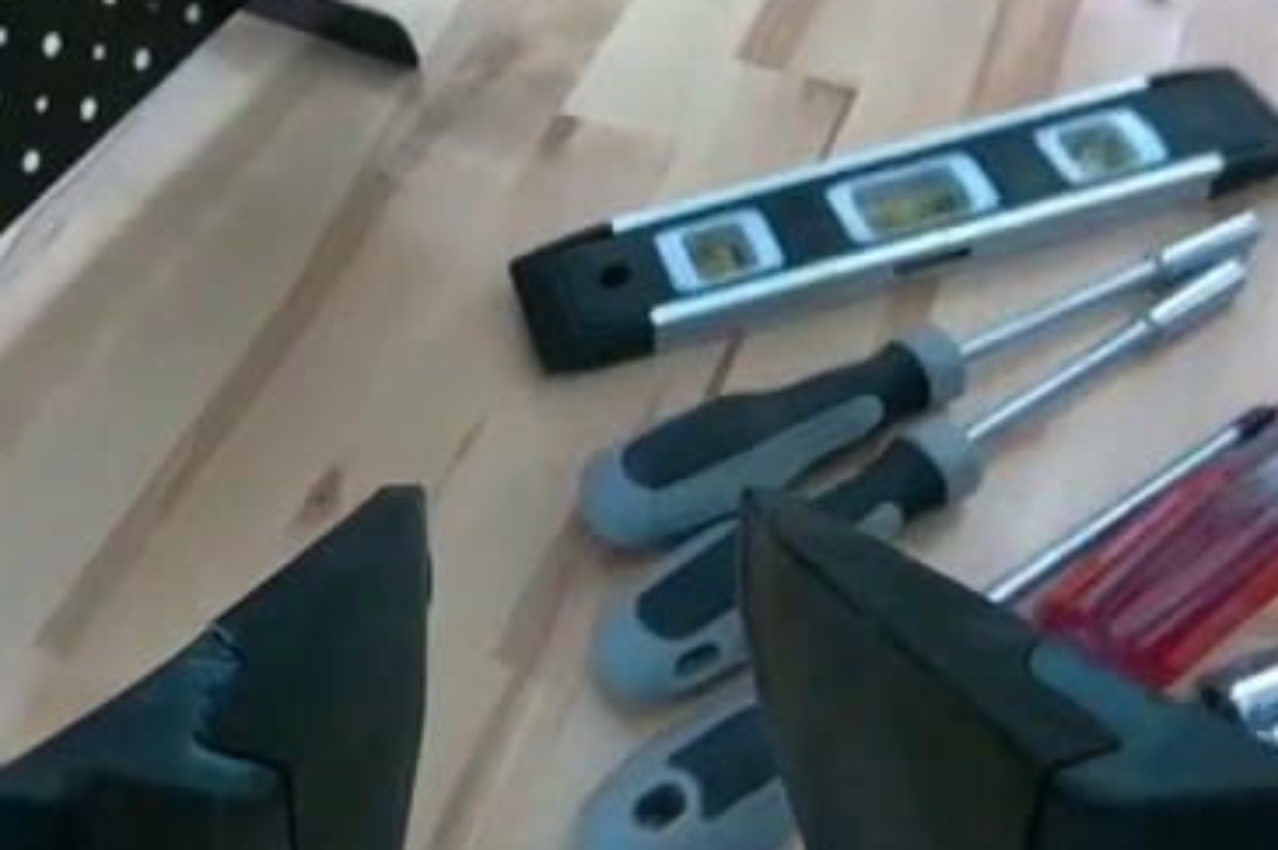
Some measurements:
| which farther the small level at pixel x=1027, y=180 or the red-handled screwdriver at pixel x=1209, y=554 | The small level. |
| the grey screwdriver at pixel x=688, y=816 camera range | 22 centimeters. |
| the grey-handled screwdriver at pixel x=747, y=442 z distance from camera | 27 centimeters. |
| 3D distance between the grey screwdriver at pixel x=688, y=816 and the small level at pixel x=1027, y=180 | 21 centimeters. |
